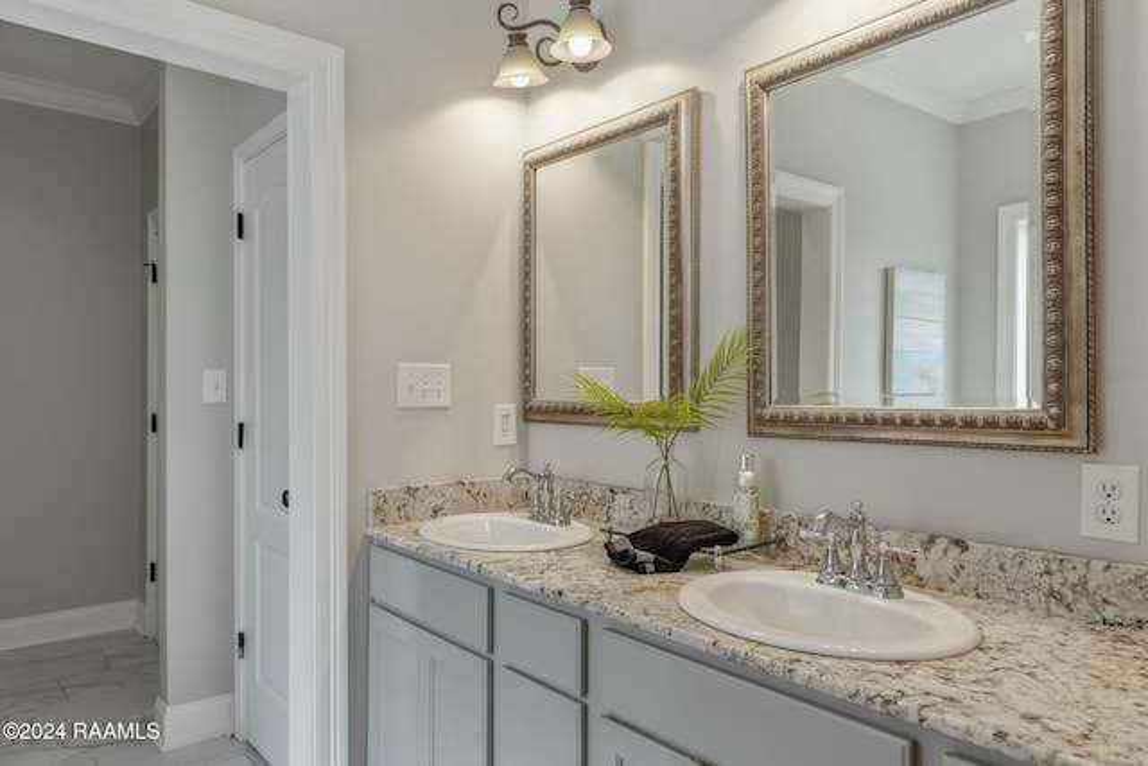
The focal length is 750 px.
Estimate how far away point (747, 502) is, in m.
1.654
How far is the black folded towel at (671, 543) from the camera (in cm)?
154.8
